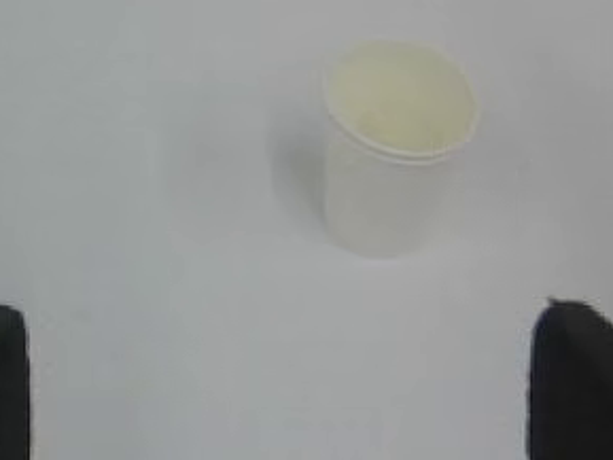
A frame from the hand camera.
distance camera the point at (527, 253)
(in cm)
50.9 cm
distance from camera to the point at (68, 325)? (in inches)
18.1 in
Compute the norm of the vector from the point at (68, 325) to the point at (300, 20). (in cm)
23.6 cm
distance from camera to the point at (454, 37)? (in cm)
60.0 cm
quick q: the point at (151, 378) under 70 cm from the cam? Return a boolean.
true
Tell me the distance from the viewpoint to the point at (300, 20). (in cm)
59.7 cm
